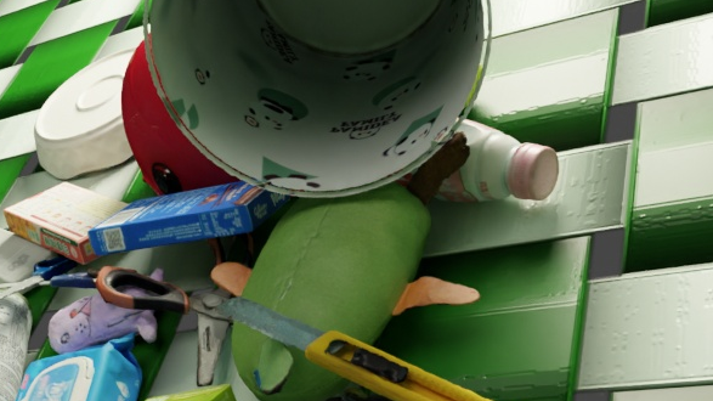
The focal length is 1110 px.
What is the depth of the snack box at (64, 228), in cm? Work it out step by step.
Endpoints: (4, 217), (96, 254)
Real size ≈ 9.6 cm
Size in the image = √((96 − 4)² + (254 − 217)²) = 99 px
Depth = focal length × real size ÷ size in the image = 1110 × 9.6 ÷ 99 = 107.6 cm
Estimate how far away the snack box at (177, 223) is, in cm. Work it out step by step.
Endpoints: (88, 234), (288, 200)
Real size ≈ 17.3 cm
Size in the image = √((288 − 88)² + (234 − 200)²) = 203 px
Depth = focal length × real size ÷ size in the image = 1110 × 17.3 ÷ 203 = 94.6 cm
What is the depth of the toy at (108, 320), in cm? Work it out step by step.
Endpoints: (47, 333), (156, 319)
Real size ≈ 9.2 cm
Size in the image = √((156 − 47)² + (333 − 319)²) = 110 px
Depth = focal length × real size ÷ size in the image = 1110 × 9.2 ÷ 110 = 92.8 cm
